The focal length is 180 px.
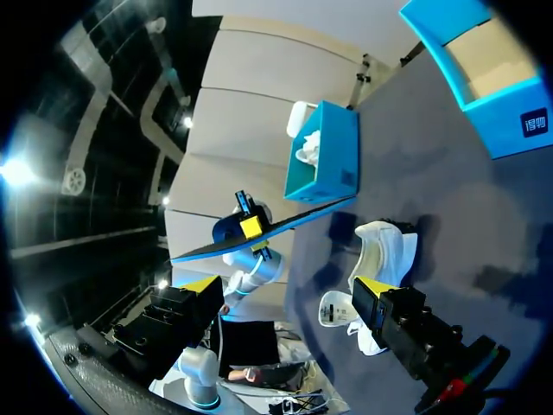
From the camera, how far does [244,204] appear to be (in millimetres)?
315

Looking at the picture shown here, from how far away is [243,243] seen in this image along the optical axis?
0.211m

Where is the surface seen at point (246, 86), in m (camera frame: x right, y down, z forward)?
(-0.473, -1.432, 1.659)

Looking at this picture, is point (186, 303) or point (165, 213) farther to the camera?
point (165, 213)

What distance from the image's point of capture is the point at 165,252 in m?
5.443

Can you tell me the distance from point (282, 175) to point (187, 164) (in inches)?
43.68

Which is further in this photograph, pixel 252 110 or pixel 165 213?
pixel 252 110

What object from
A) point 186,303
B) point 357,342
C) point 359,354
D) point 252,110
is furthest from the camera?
point 252,110

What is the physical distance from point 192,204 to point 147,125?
383.4 centimetres

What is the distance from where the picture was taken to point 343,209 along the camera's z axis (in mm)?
590

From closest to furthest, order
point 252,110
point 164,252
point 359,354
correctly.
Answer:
1. point 359,354
2. point 252,110
3. point 164,252

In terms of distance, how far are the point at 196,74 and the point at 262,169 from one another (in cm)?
440.2

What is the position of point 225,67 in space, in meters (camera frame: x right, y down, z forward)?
(-0.718, -1.650, 1.477)

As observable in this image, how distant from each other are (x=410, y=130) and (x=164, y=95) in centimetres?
562.7

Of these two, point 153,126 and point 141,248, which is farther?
point 141,248

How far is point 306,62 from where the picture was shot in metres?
1.577

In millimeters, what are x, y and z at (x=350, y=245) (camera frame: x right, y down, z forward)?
(187, 98, 522)

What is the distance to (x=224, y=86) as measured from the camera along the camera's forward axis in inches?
63.66

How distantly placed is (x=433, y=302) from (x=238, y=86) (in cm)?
228.7

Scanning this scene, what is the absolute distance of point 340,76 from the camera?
170.0 centimetres

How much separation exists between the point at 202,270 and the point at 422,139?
224.9cm

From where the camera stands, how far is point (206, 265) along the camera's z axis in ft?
6.218

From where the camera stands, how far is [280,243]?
188.0 centimetres
